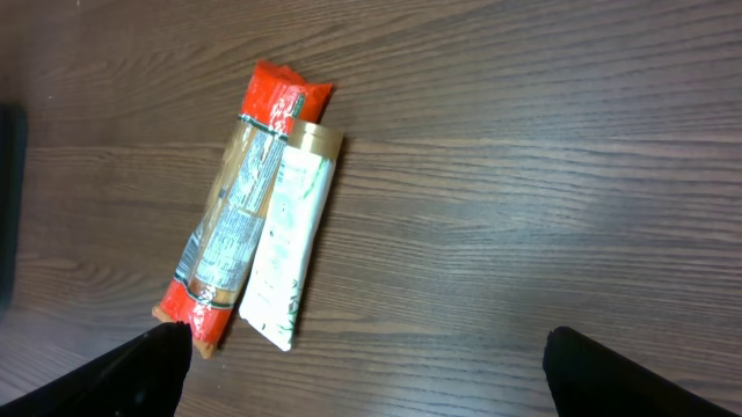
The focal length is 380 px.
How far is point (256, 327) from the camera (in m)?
0.375
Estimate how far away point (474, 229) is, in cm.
31.3
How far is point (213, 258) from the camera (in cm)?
37.0
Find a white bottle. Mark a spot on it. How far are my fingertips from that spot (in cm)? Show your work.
Where the fingertips would meet: at (366, 344), depth: about 9.5 cm
White bottle: at (269, 307), depth: about 36.2 cm
Forward = object depth - fingertip depth = 36.2 - 9.5 = 26.7 cm
Right of the fingertips: about -9.4 cm
Down from the fingertips: about 6.3 cm
Total distance = sqrt(forward^2 + right^2 + down^2) = sqrt(26.7^2 + (-9.4)^2 + 6.3^2) = 29.0 cm
